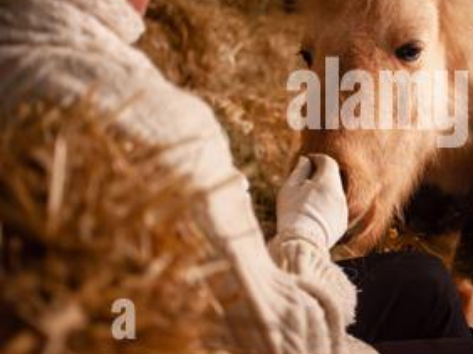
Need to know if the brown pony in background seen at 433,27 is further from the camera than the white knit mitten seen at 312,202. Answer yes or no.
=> Yes
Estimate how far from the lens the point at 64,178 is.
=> The point at 64,178 sits about 1.34 m away.
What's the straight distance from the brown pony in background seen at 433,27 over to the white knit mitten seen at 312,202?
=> About 0.63 m.
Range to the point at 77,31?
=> Somewhere near 1.42 m.
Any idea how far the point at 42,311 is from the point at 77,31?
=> ~0.35 m
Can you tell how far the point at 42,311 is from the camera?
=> That's 1.30 m.
